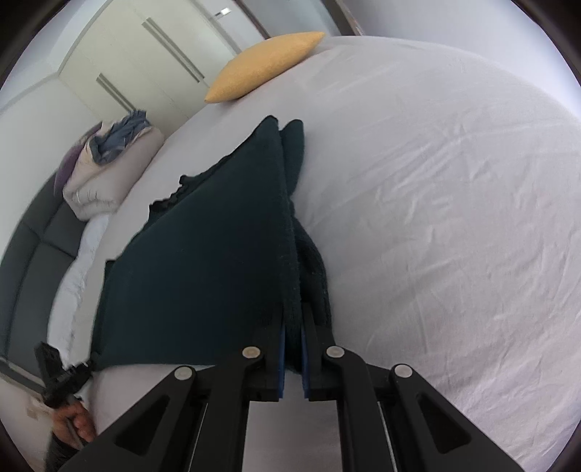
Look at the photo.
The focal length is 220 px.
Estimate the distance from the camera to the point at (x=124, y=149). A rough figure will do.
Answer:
938 mm
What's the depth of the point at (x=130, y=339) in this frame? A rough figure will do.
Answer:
227 mm
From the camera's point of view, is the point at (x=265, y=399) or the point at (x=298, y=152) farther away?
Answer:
the point at (x=298, y=152)
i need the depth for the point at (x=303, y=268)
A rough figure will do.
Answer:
142 mm
